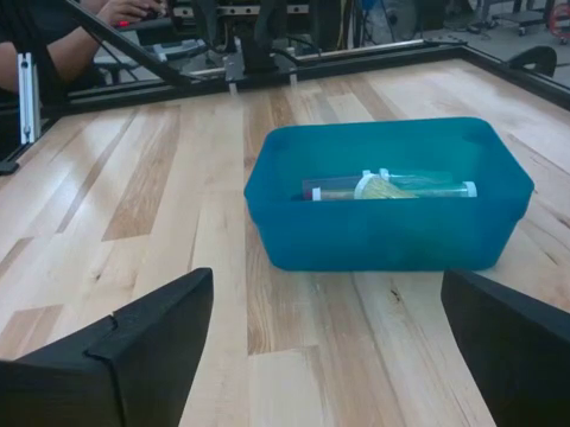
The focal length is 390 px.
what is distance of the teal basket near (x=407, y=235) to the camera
Roughly 25.5 centimeters
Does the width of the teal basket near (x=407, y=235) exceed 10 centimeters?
Yes
